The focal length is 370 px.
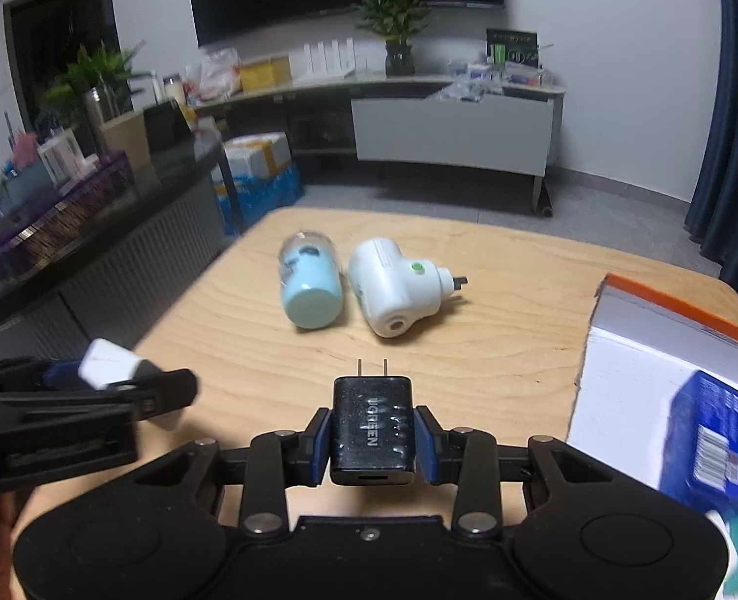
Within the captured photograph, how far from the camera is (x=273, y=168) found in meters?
1.193

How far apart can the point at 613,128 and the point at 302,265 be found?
4.959ft

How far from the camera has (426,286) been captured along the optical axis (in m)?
0.232

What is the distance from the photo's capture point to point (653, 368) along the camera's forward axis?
0.642 feet

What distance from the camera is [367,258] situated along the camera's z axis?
0.797ft

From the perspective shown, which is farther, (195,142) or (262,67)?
(262,67)

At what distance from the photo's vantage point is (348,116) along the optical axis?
1.188 m

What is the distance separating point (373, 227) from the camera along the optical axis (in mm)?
368

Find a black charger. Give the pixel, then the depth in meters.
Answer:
(372,430), 0.118 meters

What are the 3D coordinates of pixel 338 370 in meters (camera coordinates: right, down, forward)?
(-0.019, 0.045, 0.229)

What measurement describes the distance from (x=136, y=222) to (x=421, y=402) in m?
0.425

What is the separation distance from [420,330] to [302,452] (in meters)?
0.167

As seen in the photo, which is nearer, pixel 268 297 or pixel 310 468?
pixel 310 468

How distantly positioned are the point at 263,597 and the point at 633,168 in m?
1.727

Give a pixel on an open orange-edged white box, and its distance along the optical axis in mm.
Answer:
(662, 376), 189 mm

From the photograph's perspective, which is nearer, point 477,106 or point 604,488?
point 604,488

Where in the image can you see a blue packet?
(712, 441)

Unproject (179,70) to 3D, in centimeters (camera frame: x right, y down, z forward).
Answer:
(-99.8, -124.9, 148.4)

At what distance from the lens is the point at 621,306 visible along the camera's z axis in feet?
0.689

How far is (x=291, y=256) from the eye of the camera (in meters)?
0.261
